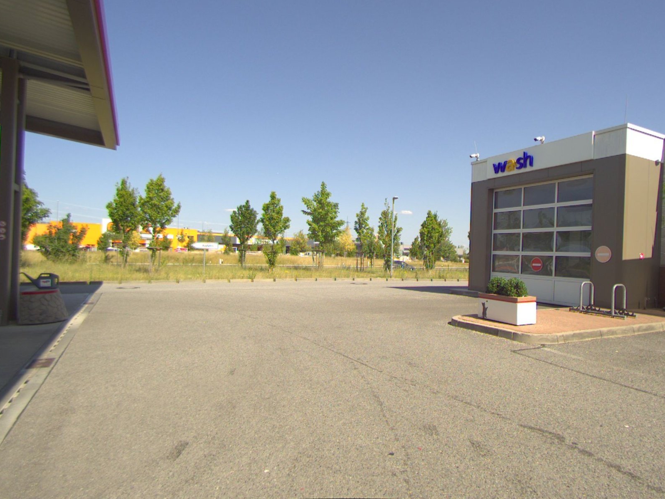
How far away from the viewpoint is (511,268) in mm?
15303

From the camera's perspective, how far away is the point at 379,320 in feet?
26.5

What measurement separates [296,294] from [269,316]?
420 centimetres

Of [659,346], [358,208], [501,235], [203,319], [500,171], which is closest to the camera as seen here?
[659,346]

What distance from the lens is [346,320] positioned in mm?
8246

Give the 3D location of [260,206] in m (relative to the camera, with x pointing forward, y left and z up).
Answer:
(27.20, 4.69, 2.68)

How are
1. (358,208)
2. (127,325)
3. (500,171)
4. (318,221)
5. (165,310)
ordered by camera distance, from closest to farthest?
(127,325) < (165,310) < (500,171) < (318,221) < (358,208)

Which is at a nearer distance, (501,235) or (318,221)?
(501,235)

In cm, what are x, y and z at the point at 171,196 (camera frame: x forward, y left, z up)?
(2327, 895, 285)

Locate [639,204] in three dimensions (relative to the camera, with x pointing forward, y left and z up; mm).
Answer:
(10110, -7835, 1094)

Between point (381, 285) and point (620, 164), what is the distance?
9558 millimetres

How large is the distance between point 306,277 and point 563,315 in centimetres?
1435

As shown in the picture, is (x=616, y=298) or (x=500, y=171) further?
(x=500, y=171)

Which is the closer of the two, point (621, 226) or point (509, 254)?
point (621, 226)

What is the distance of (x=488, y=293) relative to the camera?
7.87 m

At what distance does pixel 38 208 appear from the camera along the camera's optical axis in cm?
2635

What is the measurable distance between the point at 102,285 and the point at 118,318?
7.61 m

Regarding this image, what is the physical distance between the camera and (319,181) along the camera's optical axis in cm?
3103

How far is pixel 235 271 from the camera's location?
2392 cm

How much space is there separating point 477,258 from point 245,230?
73.2ft

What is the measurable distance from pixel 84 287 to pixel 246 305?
7301 millimetres

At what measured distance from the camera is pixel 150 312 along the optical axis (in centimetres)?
903

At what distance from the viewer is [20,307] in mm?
7775
